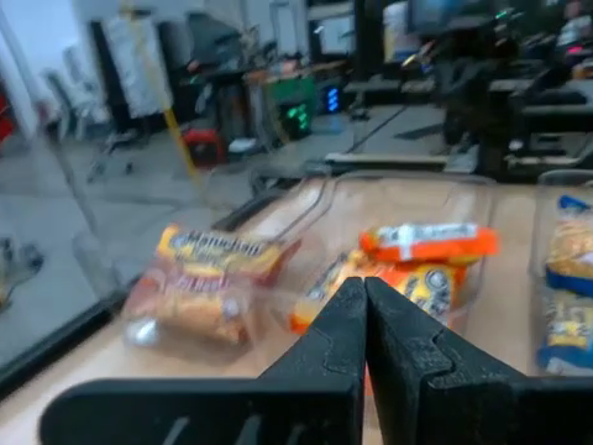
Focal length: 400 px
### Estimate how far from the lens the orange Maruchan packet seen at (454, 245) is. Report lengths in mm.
326

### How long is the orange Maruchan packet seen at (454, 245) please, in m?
0.112

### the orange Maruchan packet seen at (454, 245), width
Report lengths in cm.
3.0

